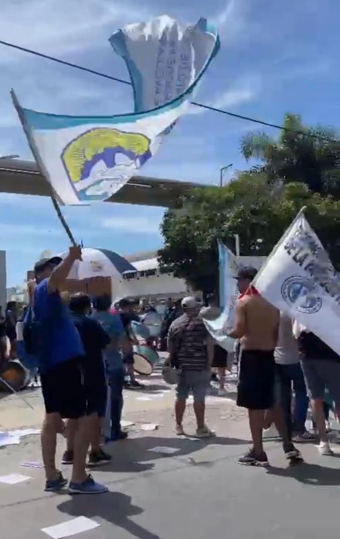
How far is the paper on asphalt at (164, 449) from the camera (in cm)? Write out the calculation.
Opposite edges: (149, 448), (179, 451)
Physical size ~ 32.0 cm
Apparent size = sqrt((179 - 149)**2 + (451 - 448)**2) = 30 px
Focal length ~ 660 px
Distance = focal length * physical size / apparent size = 660 * 32.0 / 30 = 704.0 cm
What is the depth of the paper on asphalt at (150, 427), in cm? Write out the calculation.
Opposite edges: (140, 427), (158, 427)
Physical size ~ 21.8 cm
Apparent size = 158 - 140 = 18 px
Distance = focal length * physical size / apparent size = 660 * 21.8 / 18 = 799.3 cm
